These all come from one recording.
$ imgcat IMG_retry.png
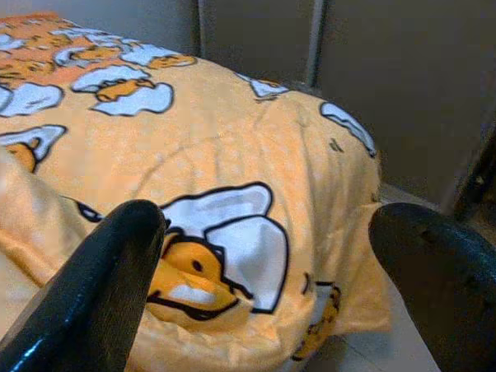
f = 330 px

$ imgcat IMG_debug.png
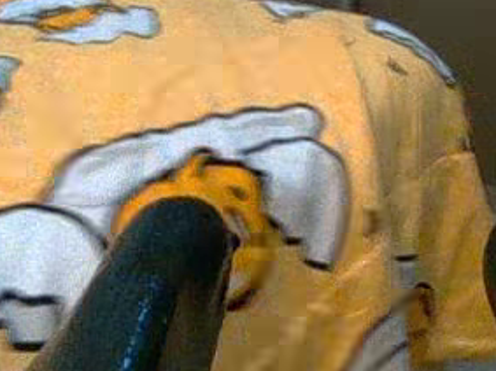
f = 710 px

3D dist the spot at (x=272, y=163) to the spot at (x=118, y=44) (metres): 0.242
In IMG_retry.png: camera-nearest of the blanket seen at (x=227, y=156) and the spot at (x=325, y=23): blanket seen at (x=227, y=156)
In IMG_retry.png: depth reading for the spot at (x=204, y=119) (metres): 0.456
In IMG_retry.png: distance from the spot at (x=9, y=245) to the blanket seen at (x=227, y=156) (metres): 0.235
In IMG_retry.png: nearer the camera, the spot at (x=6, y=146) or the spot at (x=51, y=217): spot at (x=51, y=217)
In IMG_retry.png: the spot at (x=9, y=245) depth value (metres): 0.210
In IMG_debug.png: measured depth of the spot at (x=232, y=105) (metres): 0.592
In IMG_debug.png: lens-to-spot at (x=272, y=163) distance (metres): 0.553
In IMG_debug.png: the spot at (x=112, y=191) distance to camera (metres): 0.493
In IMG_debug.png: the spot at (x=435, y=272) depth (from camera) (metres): 0.767
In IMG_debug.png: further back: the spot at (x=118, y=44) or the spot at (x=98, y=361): spot at (x=118, y=44)
